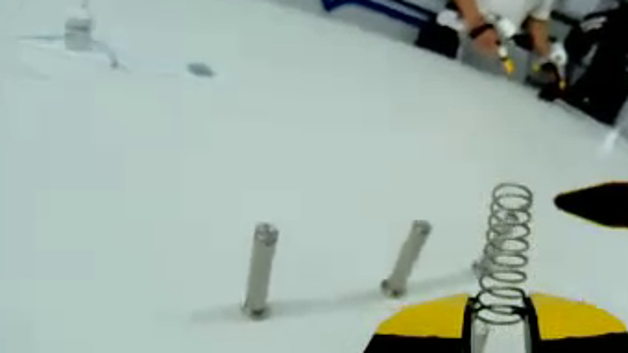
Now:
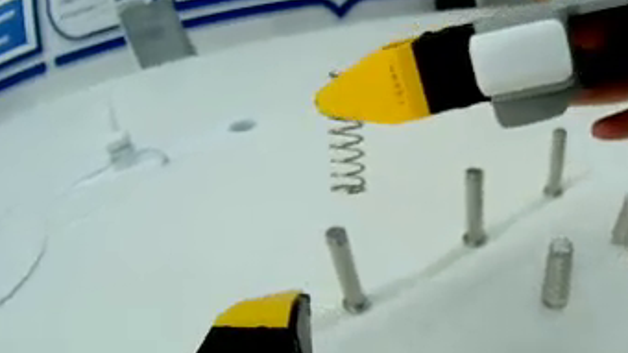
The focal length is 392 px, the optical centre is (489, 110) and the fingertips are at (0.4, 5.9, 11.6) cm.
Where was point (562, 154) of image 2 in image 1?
[507, 239]
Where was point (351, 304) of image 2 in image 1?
[250, 307]
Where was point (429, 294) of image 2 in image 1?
[331, 325]
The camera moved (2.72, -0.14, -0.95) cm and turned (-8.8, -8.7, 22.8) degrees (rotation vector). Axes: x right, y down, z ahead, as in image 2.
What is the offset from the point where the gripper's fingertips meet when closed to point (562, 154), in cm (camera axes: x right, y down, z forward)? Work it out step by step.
Same point in image 1: (507, 239)
Lens distortion: small
With the camera's turn undone = (507, 239) rotated by (8.8, 8.7, -22.8) degrees = (601, 151)
Shift in x = 601 - 562 = 39 px
Pixels from centre = 601 - 489 = 112 px
Depth = (focal length × move right - pixels from centre × move ahead) / shift = (392 × 2.72 - 112 × (-0.95)) / 39 = (1066.24 - (-106.4)) / 39 = 1172.64 / 39 = 30.1 cm
Right of the camera ≈ 5.8 cm
Down from the camera ≈ 3.4 cm
From the fingertips = (right, down, depth) - fingertips = (5.8, 3.4, 30.1) - (0.4, 5.9, 11.6) = (5.4, -2.5, 18.5) cm
Is that point where the fingertips would close? no
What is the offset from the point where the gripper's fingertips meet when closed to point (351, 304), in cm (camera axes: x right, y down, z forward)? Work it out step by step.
Same point in image 1: (250, 307)
Lens distortion: too large to triangulate
Depth ≈ 19.8 cm
Right of the camera ≈ -8.0 cm
Down from the camera ≈ 11.2 cm
From the fingertips = (right, down, depth) - fingertips = (-8.0, 11.2, 19.8) - (0.4, 5.9, 11.6) = (-8.4, 5.3, 8.2) cm
Is that point where the fingertips would close? no
